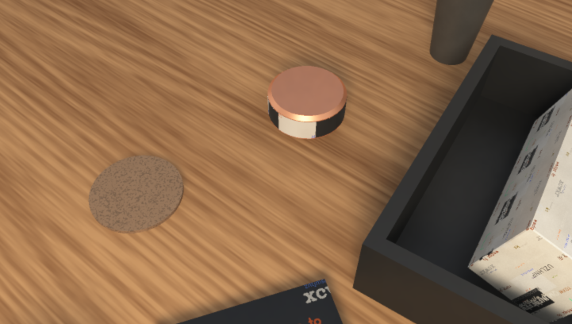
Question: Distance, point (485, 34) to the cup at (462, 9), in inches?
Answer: About 4.9 in.

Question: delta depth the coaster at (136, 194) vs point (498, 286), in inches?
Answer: Roughly 4.1 in.

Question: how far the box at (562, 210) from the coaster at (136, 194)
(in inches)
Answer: 14.5 in

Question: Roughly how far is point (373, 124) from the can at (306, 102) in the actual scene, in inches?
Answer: Roughly 3.2 in.

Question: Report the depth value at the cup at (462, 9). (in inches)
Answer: It's about 22.5 in away.

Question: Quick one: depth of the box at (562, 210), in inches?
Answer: 14.8 in.

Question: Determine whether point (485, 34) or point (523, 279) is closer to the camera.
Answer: Point (523, 279) is closest.

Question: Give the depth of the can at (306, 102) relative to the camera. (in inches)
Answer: Estimated at 21.7 in.

